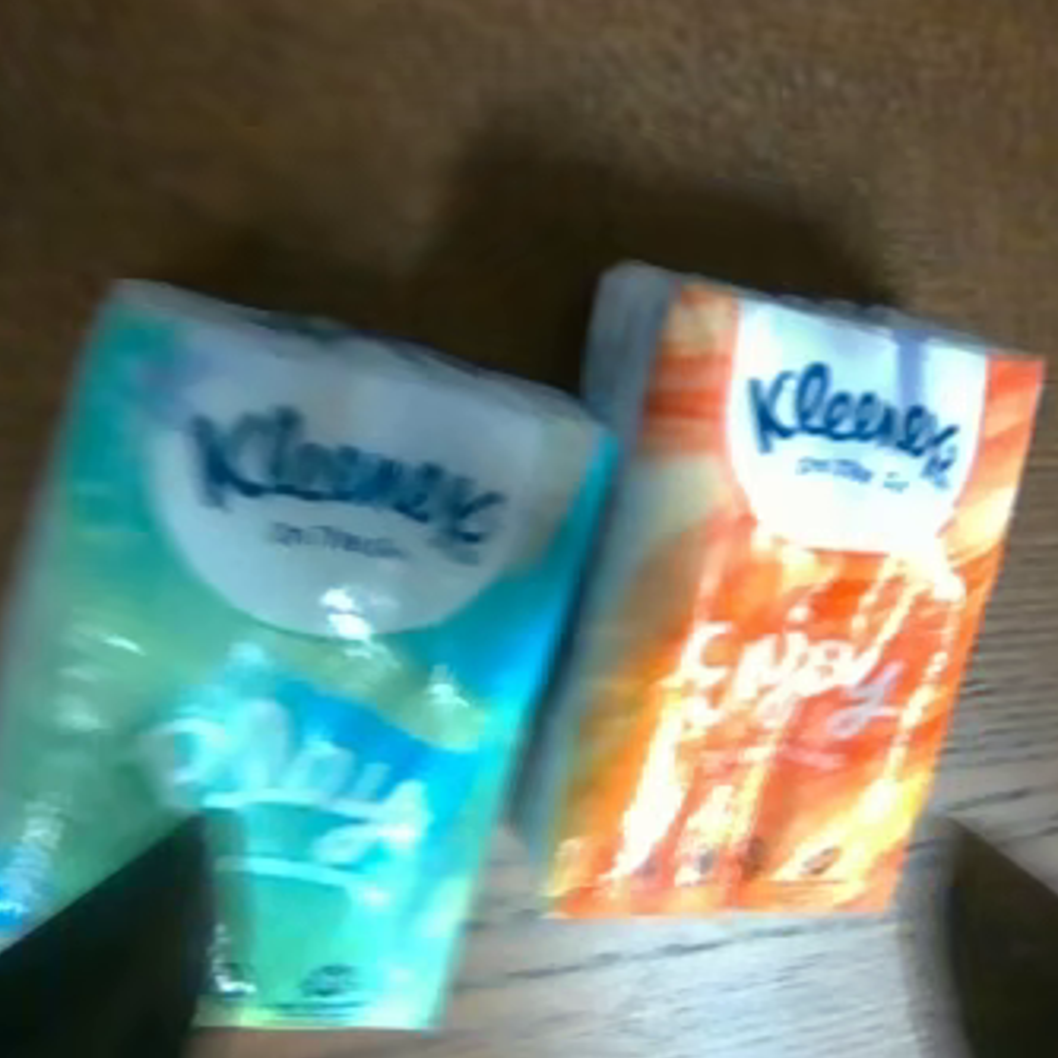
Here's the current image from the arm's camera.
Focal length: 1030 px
<question>If a laser dot intended for the orange pack located at [822, 419] fell on the teal pack located at [315, 511], would the dot be off to the right or left of where it should be?</question>
<answer>Left</answer>
<question>A person stands across from the camera looking straight at it. To that person, is the teal pack located at [315, 511] on the left or right side of the orange pack located at [822, 419]?</question>
<answer>Right</answer>
